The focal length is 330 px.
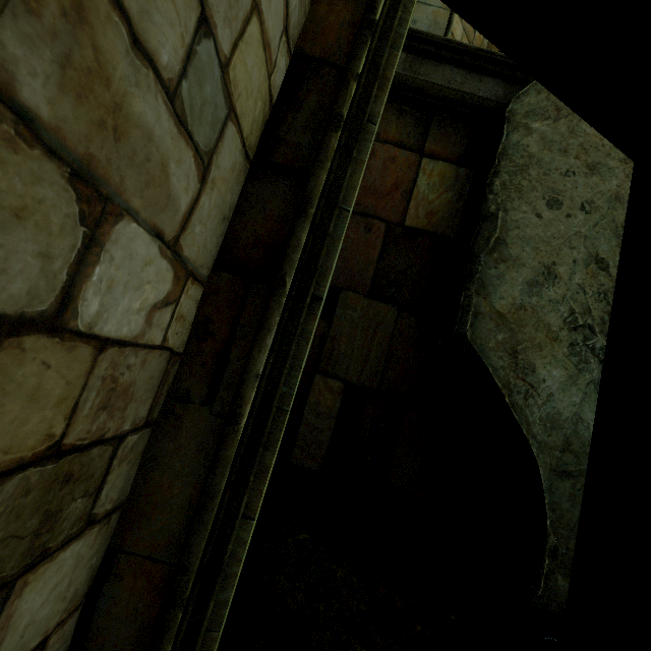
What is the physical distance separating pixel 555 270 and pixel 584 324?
27.1 inches

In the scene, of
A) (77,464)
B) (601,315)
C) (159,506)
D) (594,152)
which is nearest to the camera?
(77,464)

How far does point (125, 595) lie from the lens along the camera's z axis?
1404 mm

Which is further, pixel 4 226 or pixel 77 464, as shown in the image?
pixel 77 464

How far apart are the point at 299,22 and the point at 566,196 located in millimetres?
3726

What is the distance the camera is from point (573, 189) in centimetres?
395

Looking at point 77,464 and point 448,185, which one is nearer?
point 77,464

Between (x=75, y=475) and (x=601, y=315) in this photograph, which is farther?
(x=601, y=315)

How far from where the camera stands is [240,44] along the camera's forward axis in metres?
1.30

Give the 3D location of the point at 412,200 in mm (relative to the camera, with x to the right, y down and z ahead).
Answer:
(1248, -1788, 4672)

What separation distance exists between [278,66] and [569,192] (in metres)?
3.92

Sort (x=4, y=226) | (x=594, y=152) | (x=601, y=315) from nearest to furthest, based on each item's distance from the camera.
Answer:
1. (x=4, y=226)
2. (x=601, y=315)
3. (x=594, y=152)

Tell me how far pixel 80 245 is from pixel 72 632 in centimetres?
162

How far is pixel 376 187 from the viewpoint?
4.68m

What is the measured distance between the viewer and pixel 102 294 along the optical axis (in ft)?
3.06

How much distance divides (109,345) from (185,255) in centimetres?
49

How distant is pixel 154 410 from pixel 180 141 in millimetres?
1119

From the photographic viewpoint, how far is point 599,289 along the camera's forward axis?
3693 millimetres

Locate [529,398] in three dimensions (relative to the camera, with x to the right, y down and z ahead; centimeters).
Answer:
(226, 81, 361)

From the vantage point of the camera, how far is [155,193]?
1.04 metres

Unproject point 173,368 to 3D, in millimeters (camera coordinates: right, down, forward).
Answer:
(-716, 203, 1532)

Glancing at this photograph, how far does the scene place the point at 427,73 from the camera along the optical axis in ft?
16.6

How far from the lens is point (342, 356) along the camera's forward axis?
428cm
